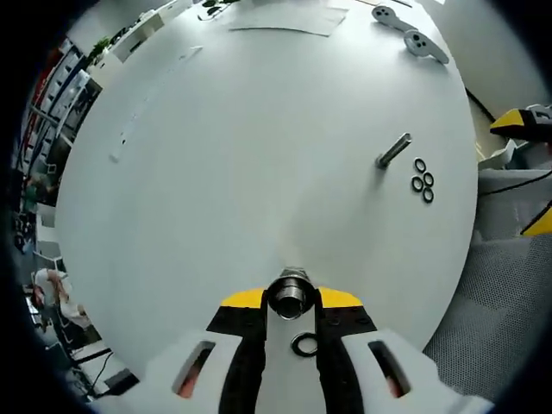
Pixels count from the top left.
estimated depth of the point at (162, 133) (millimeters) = 210
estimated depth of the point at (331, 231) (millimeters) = 174
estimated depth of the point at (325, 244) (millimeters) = 172
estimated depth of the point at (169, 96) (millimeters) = 223
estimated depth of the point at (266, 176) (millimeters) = 186
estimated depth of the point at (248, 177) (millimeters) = 188
